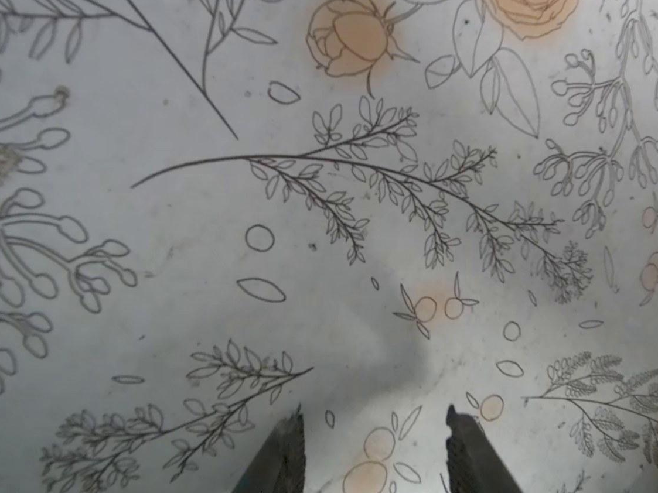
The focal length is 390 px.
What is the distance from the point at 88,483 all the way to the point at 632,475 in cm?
17.7

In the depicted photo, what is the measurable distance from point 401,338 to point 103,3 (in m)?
0.095

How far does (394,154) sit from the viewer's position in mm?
95

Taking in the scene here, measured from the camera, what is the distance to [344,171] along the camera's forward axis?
0.304ft

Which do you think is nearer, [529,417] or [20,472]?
[20,472]

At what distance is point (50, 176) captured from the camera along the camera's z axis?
3.07 inches

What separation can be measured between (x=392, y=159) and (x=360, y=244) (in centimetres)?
2.1

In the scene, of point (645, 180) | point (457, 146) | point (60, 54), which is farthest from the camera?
point (645, 180)

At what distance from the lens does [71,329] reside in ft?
0.277

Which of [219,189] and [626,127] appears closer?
[219,189]

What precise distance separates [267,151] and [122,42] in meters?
0.033

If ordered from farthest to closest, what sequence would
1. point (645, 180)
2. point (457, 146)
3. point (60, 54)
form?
point (645, 180), point (457, 146), point (60, 54)

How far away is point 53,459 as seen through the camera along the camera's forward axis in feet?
0.291

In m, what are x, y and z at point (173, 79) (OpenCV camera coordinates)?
(-0.031, -0.032, 0.080)

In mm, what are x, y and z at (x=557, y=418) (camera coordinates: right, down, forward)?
(76, 53, 129)

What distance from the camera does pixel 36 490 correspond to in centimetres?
8.9

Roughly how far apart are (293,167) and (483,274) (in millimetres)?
60

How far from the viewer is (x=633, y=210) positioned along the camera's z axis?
0.400ft

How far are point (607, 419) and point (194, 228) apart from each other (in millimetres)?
150

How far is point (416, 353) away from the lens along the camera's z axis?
108mm

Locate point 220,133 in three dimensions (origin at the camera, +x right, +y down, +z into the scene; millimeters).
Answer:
(-22, -23, 84)

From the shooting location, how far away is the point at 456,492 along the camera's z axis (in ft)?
0.294

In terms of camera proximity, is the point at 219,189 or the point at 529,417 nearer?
the point at 219,189
